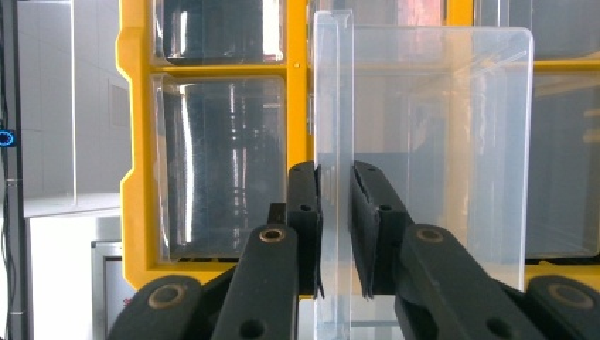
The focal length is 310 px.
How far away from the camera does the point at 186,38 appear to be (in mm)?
190

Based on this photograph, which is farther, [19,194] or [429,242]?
[19,194]

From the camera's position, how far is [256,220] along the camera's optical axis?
195 millimetres

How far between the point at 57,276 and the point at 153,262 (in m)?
1.596

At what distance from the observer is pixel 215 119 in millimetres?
193

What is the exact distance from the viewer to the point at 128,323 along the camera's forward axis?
0.167 feet

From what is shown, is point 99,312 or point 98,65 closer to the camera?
point 99,312

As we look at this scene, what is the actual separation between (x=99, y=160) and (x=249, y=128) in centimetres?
192.8

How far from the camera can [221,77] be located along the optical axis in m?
0.191

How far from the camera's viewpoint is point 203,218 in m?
0.196

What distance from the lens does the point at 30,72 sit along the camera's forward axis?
5.113 feet

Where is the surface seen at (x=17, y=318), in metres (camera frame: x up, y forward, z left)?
(-0.660, 1.366, 1.262)

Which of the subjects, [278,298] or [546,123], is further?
[546,123]

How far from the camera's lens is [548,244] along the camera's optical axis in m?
0.185

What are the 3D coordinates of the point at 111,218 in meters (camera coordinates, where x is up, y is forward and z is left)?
(-0.214, 1.342, 0.833)

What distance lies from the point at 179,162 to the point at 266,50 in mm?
88

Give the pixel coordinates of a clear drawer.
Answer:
[425, 142]

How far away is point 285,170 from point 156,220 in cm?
8.4
